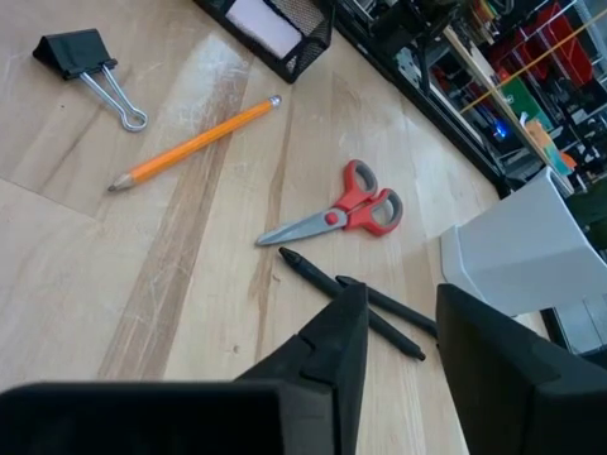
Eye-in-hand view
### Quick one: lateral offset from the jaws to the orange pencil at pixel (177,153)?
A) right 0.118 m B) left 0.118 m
B) left 0.118 m

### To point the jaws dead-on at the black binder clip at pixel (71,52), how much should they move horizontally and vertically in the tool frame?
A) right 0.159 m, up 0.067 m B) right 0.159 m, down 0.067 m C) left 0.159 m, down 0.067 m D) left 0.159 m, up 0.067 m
D) left 0.159 m, up 0.067 m

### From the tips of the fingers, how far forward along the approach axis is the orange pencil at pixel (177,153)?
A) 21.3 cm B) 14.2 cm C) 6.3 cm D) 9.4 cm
B) 14.2 cm

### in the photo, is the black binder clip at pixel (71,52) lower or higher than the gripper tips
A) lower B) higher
B) higher

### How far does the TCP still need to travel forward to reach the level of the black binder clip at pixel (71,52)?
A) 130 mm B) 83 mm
A) 130 mm

